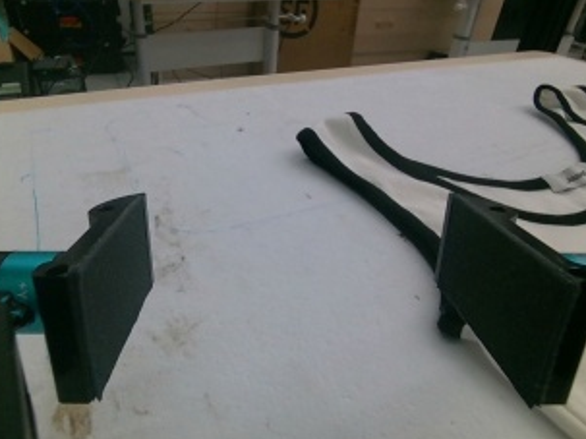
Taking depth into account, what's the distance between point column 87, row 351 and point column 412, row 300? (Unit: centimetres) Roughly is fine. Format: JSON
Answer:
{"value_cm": 15}
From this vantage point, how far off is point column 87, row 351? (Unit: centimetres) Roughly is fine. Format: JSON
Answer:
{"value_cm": 7}
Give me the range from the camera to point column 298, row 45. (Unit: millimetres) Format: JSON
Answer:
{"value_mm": 2186}
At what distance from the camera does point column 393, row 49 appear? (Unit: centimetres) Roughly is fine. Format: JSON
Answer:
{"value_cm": 271}
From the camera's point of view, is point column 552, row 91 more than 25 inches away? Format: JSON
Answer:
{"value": false}
